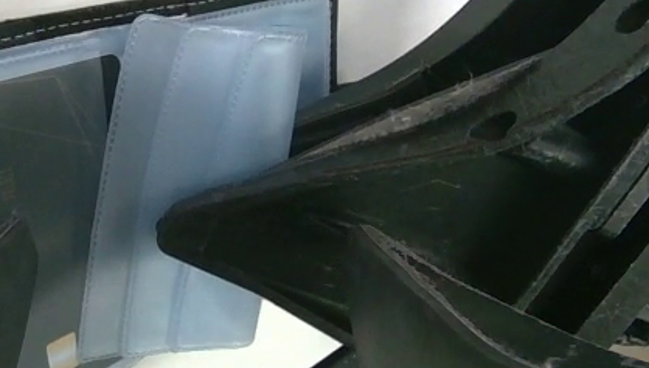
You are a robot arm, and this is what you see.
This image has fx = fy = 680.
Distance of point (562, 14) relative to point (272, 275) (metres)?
0.098
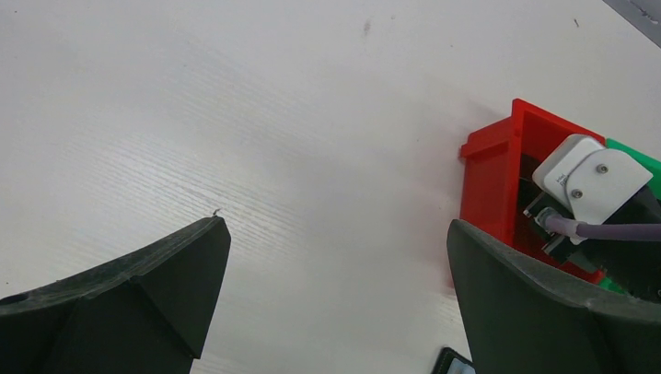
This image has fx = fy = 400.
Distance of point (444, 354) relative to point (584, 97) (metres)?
0.381
